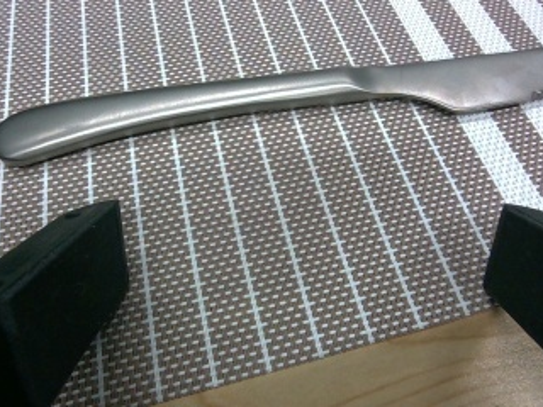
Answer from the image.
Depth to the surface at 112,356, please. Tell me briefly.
3.4 inches, roughly.
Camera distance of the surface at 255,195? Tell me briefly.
Approximately 4.1 inches.
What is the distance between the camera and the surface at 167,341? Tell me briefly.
3.5 inches from the camera.
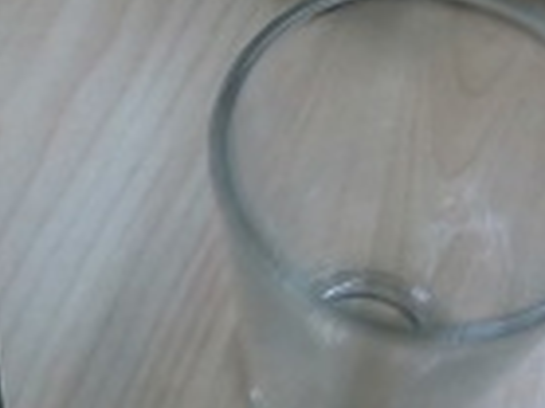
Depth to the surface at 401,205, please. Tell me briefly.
7.9 inches, roughly.
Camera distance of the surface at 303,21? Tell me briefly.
Approximately 5.6 inches.
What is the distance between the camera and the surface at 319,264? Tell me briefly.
9.0 inches from the camera.
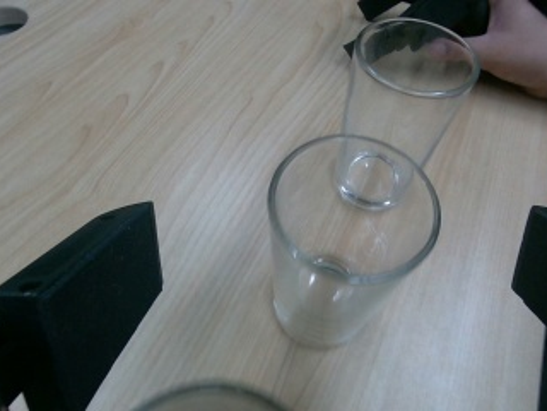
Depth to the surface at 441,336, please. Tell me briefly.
8.4 inches, roughly.
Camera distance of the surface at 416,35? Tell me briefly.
Approximately 8.0 inches.
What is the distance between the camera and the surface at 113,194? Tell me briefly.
10.5 inches from the camera.
